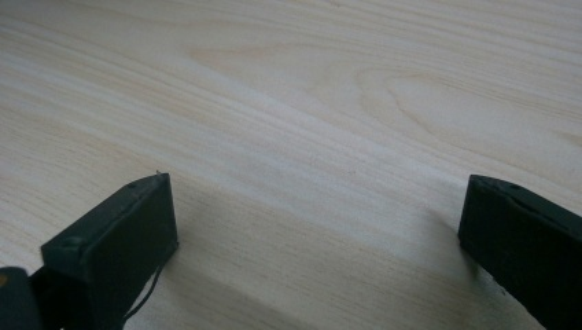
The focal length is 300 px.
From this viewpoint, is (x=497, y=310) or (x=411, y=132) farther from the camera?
(x=411, y=132)

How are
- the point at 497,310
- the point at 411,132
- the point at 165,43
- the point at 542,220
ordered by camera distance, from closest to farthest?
the point at 542,220, the point at 497,310, the point at 411,132, the point at 165,43

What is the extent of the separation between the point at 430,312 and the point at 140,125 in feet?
0.40

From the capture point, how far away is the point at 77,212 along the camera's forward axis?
103 millimetres

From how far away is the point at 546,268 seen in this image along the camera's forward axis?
0.200 feet

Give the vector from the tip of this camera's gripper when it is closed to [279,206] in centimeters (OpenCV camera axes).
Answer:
(-1.3, 0.8, -0.9)

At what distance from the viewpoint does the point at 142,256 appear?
6.8cm

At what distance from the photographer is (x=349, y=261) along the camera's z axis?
0.312ft

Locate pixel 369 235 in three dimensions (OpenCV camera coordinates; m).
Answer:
(0.026, 0.024, 0.099)

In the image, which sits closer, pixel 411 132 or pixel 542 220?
pixel 542 220

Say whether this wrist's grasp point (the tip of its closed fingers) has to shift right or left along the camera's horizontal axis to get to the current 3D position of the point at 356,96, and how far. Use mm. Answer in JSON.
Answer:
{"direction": "right", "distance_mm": 19}

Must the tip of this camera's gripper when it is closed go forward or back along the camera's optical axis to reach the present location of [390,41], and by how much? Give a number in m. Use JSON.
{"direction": "forward", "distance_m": 0.028}

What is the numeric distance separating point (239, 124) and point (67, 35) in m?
0.10

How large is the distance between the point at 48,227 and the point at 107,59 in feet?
0.25

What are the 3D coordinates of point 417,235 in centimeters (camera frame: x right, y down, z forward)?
(4.2, 2.4, 9.9)

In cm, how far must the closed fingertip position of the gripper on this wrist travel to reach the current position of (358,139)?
2.4

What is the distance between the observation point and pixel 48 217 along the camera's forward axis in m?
0.10

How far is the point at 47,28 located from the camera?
14.5cm

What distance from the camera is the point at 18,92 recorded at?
5.01 inches

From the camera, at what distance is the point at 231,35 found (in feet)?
0.47

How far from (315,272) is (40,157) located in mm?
111

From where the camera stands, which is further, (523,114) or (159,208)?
(523,114)

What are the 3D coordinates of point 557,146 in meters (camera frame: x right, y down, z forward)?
(0.103, -0.007, 0.114)

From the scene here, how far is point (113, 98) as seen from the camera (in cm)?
12.5

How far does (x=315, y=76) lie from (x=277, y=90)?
1.8 cm

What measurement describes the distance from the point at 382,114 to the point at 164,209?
0.09 m

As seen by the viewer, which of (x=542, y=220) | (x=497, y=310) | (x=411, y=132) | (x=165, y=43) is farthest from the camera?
(x=165, y=43)
